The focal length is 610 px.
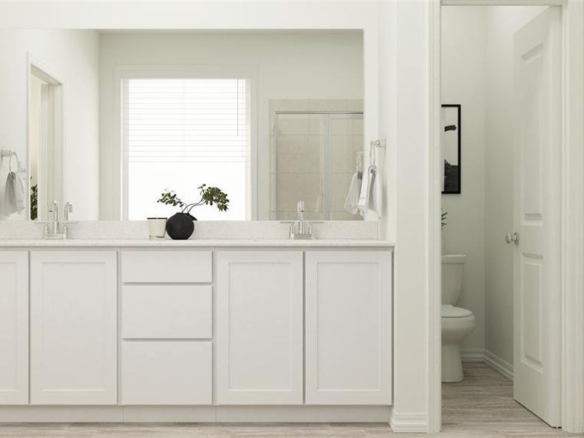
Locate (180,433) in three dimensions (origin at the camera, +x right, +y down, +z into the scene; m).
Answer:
(-0.49, 0.95, 2.68)

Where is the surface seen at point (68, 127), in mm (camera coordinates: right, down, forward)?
(-1211, -496, 3253)

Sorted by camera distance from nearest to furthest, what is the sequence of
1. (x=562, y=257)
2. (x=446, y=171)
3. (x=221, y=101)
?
(x=562, y=257)
(x=221, y=101)
(x=446, y=171)

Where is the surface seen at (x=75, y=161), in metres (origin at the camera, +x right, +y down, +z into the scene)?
(-1.16, -0.31, 3.23)

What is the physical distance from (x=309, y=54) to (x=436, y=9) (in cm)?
77

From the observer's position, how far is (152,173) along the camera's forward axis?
10.6ft

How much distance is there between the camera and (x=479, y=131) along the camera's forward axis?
412 cm

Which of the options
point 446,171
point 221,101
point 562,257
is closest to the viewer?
point 562,257

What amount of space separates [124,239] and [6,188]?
68cm

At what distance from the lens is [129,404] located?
2.78m

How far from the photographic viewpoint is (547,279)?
2842mm

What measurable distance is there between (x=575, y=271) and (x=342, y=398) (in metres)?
1.17

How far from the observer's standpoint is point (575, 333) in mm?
2727

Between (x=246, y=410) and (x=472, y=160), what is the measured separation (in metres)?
2.30

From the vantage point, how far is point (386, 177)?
301cm

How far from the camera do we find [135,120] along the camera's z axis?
128 inches

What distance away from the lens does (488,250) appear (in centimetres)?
406

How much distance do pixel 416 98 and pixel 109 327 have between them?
68.4 inches

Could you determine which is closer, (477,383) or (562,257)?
(562,257)

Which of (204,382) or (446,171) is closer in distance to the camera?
(204,382)

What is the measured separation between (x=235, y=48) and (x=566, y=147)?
5.61 feet

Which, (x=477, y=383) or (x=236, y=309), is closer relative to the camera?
(x=236, y=309)

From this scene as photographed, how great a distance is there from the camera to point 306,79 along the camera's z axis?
10.7 ft
